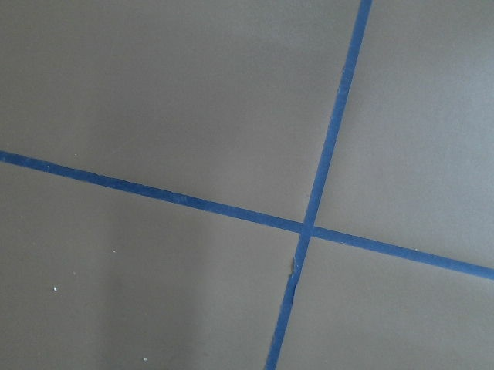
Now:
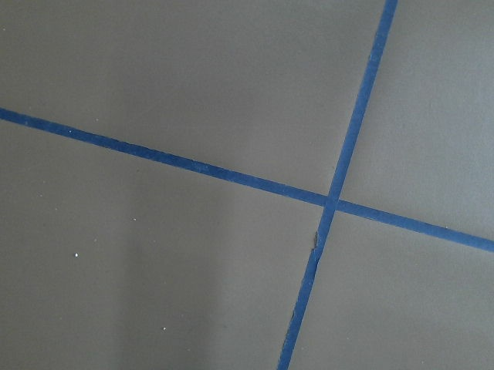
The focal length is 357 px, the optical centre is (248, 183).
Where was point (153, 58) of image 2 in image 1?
[131, 94]
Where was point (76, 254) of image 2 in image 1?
[54, 288]
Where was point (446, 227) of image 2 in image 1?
[416, 250]
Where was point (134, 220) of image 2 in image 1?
[114, 252]
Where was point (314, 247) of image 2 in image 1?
[291, 272]
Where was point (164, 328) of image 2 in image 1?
[144, 359]
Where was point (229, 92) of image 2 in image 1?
[205, 126]
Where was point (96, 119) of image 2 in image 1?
[75, 154]
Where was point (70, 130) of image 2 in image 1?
[48, 165]
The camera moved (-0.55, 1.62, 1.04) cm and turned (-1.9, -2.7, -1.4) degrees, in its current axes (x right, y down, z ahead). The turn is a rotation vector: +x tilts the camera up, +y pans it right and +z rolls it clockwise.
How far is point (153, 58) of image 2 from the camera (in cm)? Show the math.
Same point in image 1: (131, 94)
Lens distortion: small
With the camera's turn undone = (131, 94) rotated by (1.9, 2.7, 1.4) degrees = (151, 80)
Disparity in y = 80 - 58 = 22 px
Pixels from centre = 80 - 183 = -103 px
Depth = (focal length * move down - pixels from centre * move ahead) / disparity = (357 * 1.62 - (-103) * 1.04) / 22 = (578.34 - (-107.12)) / 22 = 685.46 / 22 = 31.2 cm
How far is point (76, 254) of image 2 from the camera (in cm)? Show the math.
Same point in image 1: (54, 288)
Lens distortion: small
With the camera's turn undone = (54, 288) rotated by (1.9, 2.7, 1.4) degrees = (75, 269)
Disparity in y = 269 - 254 = 15 px
Pixels from centre = 269 - 183 = 86 px
Depth = (focal length * move down - pixels from centre * move ahead) / disparity = (357 * 1.62 - 86 * 1.04) / 15 = (578.34 - 89.44) / 15 = 488.9 / 15 = 32.6 cm
